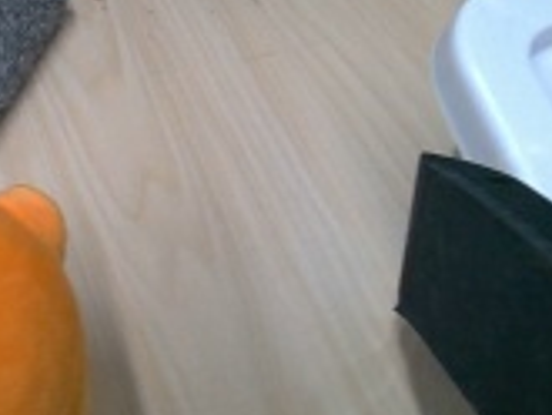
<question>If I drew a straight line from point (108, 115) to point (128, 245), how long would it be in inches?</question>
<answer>Approximately 2.9 inches</answer>
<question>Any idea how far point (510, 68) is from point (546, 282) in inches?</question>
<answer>Approximately 4.4 inches</answer>
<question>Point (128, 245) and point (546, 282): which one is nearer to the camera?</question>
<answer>Point (546, 282)</answer>
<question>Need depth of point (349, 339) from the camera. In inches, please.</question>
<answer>Approximately 11.2 inches</answer>
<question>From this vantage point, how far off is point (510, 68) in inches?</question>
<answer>Approximately 7.1 inches</answer>
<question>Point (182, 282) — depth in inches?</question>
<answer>Approximately 11.3 inches</answer>
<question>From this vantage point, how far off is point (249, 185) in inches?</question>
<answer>Approximately 12.7 inches</answer>
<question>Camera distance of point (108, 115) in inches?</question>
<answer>Approximately 13.1 inches</answer>
